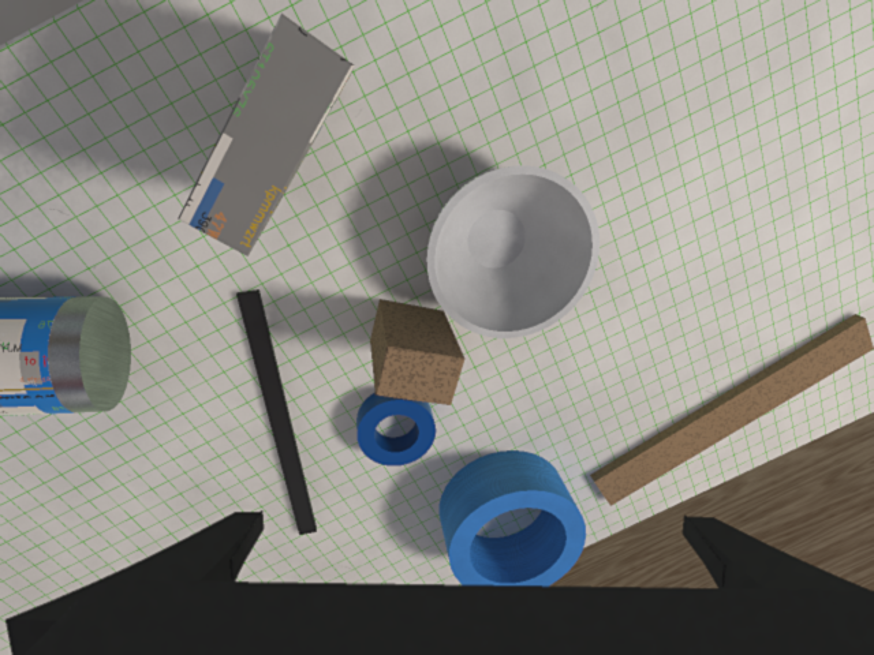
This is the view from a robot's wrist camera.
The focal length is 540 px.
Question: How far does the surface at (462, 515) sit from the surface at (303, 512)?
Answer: About 12.5 cm.

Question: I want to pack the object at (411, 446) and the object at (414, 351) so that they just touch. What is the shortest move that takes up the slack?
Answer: About 3.2 cm.

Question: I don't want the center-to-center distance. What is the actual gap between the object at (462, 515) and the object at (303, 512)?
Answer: About 9.9 cm.

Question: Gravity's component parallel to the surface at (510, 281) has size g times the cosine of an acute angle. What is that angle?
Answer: About 45 deg.

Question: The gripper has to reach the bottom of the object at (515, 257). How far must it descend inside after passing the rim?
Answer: About 4.2 cm.

